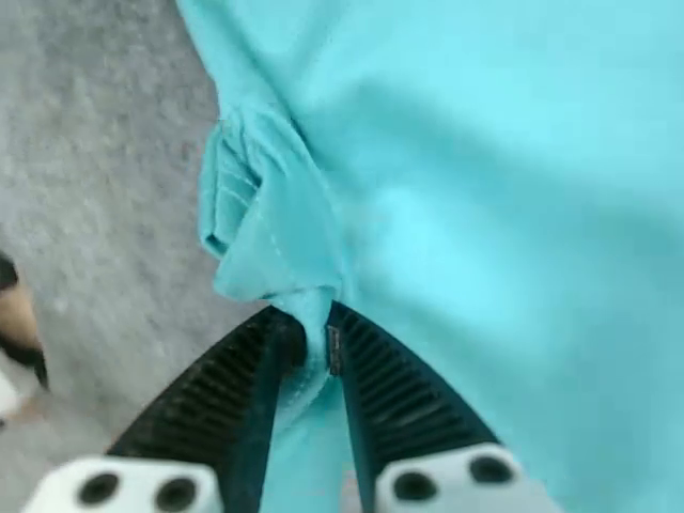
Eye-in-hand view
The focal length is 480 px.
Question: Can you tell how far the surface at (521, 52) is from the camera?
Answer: Roughly 11.1cm.

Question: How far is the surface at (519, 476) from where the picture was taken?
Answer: Roughly 7.4cm.

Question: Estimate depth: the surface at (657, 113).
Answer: Roughly 11.1cm.

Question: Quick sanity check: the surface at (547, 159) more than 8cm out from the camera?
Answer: Yes.

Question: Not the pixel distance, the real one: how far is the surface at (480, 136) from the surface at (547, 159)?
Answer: Roughly 1.8cm.

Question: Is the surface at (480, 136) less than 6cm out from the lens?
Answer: No.

